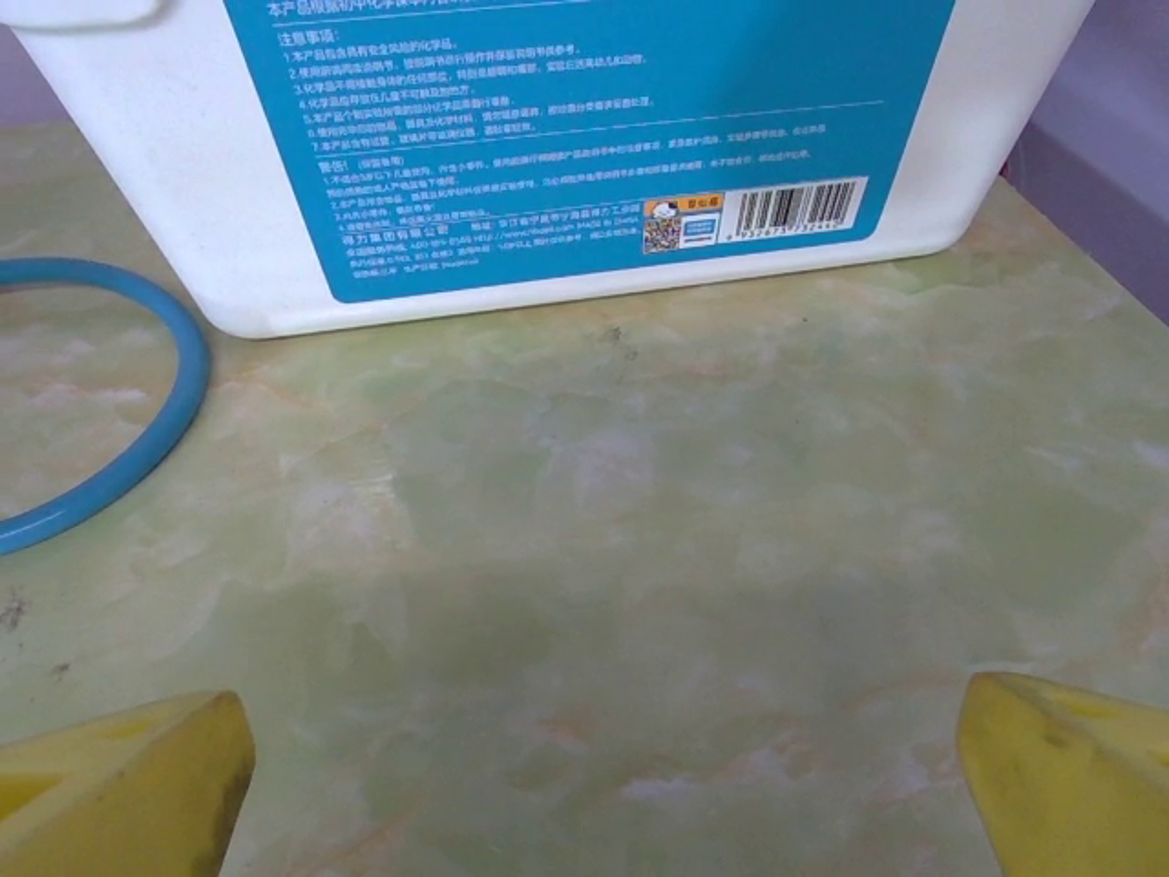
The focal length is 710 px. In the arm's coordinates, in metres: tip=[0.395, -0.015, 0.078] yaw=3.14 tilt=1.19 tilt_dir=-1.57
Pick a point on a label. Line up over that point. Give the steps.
Label: at (468, 145)
Where the gripper would land: (607, 848)
Error right in the picture ~ -0.033 m
Error up in the picture ~ 0.154 m
Picture right, in the arm's axes = (cos(yaw), sin(yaw)) = (cos(3.14), sin(3.14)) = (-1.000, 0.002)
Picture up, in the arm's axes = (-sin(yaw), cos(yaw)) = (-0.002, -1.000)
Move = error right * picture right + error up * picture up = -0.033 * (-1.000, 0.002) + 0.154 * (-0.002, -1.000) = (0.033, -0.154) m
Target = tip + move = (0.395, -0.015) + (0.033, -0.154) = (0.428, -0.169) m
Length of the move = sqrt(0.033**2 + (-0.154)**2) = 0.157 m
Already lined up (within 0.02 m)? 0.157 >= 0.02, so no
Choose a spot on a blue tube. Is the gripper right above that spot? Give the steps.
Blue tube: at (79, 503)
Where the gripper would land: (607, 848)
Error right in the picture ~ -0.141 m
Error up in the picture ~ 0.083 m
Picture right, in the arm's axes = (cos(yaw), sin(yaw)) = (cos(3.14), sin(3.14)) = (-1.000, 0.002)
Picture up, in the arm's axes = (-sin(yaw), cos(yaw)) = (-0.002, -1.000)
Move = error right * picture right + error up * picture up = -0.141 * (-1.000, 0.002) + 0.083 * (-0.002, -1.000) = (0.141, -0.083) m
Target = tip + move = (0.395, -0.015) + (0.141, -0.083) = (0.536, -0.098) m
Length of the move = sqrt(0.141**2 + (-0.083)**2) = 0.164 m
Lined up (within 0.02 m)? 0.164 >= 0.02, so no
